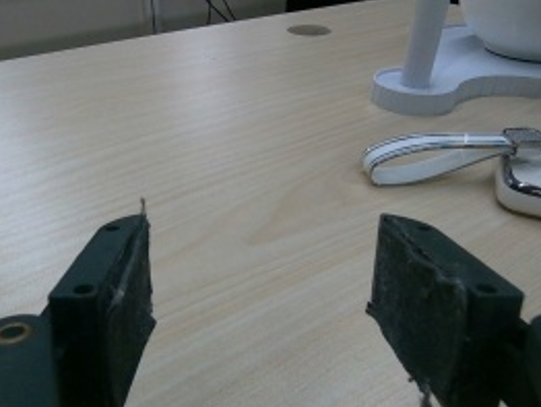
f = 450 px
For the white strap near (478, 147), the width is 0.02 m.
At its longest, the white strap near (478, 147) measures roughly 0.07 m.
